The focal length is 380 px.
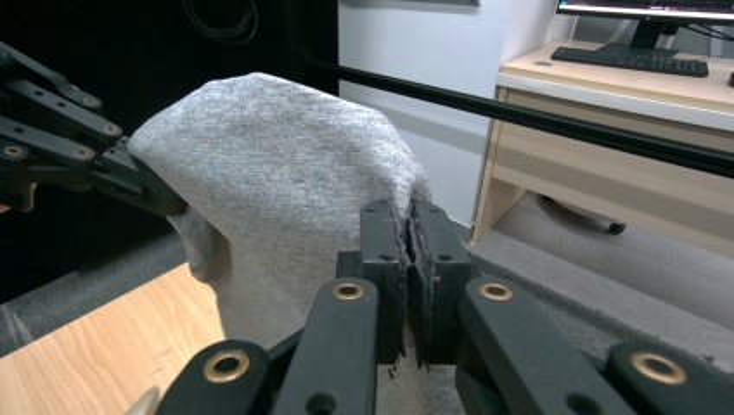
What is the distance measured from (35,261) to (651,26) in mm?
2299

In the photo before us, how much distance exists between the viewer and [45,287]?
1393mm

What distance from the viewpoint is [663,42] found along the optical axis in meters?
1.37

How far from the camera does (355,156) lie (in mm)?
121

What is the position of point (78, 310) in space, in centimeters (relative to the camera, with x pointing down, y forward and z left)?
(36.3, 131.0, 100.9)

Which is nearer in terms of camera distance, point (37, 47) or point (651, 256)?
point (37, 47)

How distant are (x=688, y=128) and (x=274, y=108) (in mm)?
1210

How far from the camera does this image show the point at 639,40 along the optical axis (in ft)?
4.40

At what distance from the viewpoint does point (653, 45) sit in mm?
1332

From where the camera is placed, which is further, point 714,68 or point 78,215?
point 78,215

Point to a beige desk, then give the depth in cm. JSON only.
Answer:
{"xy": [624, 104], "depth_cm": 102.6}

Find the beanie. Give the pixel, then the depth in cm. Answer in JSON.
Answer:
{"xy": [277, 208], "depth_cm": 13.0}

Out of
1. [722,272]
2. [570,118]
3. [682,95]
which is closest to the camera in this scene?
[570,118]

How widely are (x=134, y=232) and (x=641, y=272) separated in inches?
78.44

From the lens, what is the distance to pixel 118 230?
1457mm

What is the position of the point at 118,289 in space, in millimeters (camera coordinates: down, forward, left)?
(308, 1392, 923)

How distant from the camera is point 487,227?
5.348 feet

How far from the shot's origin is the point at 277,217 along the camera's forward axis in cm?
13.2

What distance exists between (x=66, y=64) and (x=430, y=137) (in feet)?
3.89
